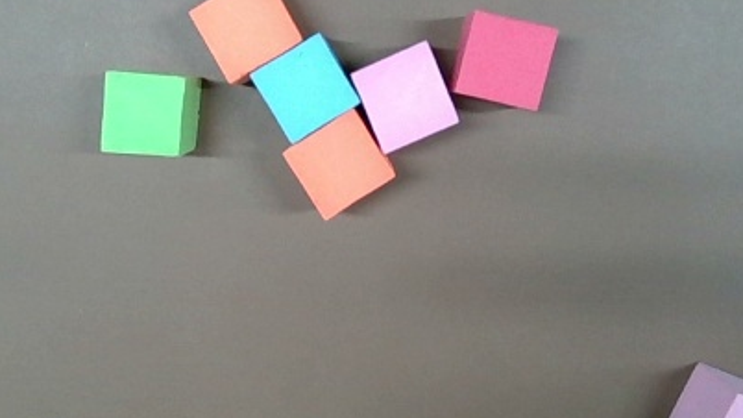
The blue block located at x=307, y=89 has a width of 0.057 meters.
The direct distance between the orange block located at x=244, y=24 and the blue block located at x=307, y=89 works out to 0.065 meters.
